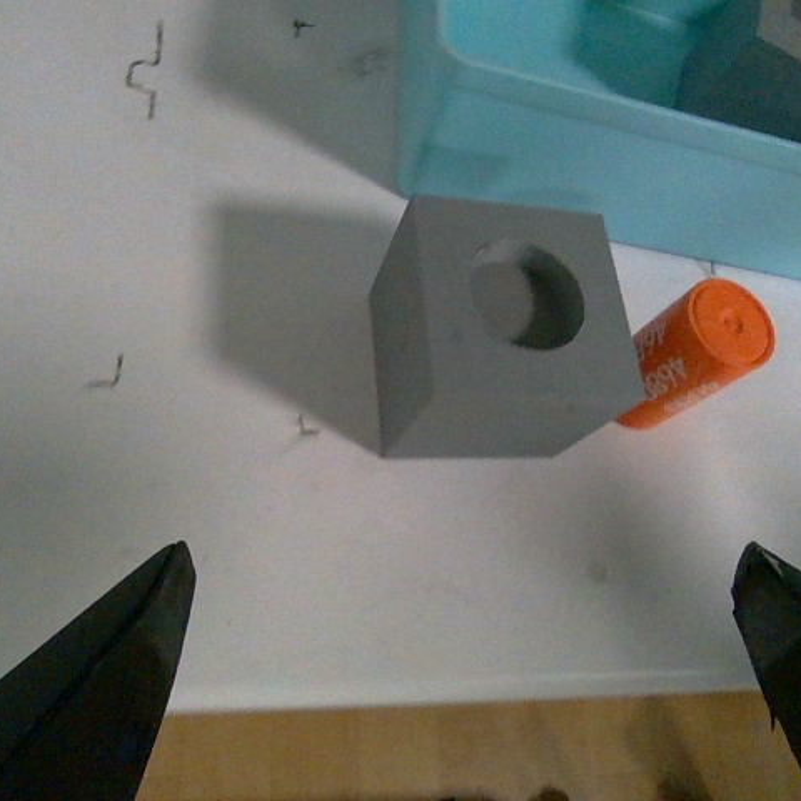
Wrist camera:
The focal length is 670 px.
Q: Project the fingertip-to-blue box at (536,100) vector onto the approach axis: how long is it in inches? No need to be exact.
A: 10 inches.
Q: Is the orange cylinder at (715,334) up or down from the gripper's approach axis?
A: Down.
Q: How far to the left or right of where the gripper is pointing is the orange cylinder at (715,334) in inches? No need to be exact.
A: Right 5 inches.
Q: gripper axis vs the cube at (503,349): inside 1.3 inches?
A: No.
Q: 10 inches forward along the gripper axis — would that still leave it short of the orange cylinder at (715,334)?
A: No.
